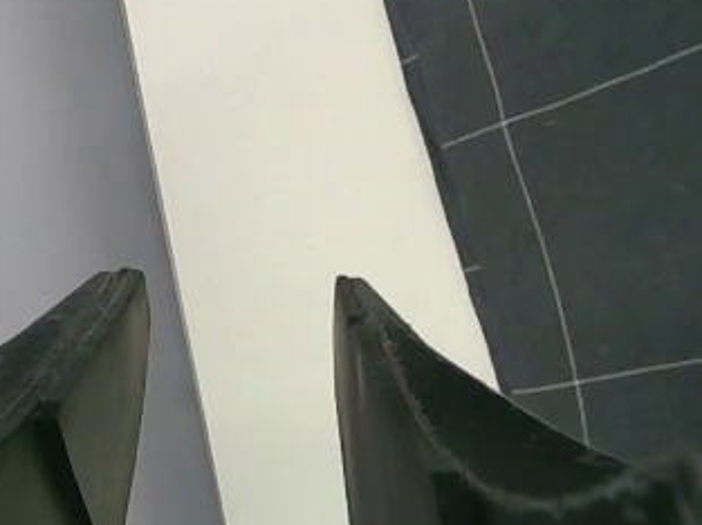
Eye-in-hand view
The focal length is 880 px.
1. Any idea how far point (469, 259) is from point (530, 281) (inches)? Answer in JSON.
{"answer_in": 1.0}
2. What is the depth value of point (664, 140) (inches)? Answer in JSON.
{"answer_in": 11.7}
3. is the camera less than 10 inches away from point (469, 259)
Answer in JSON.
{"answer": false}
4. From where this photo was taken, how far away is point (122, 10) (inches)? Answer in JSON.
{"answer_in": 18.5}
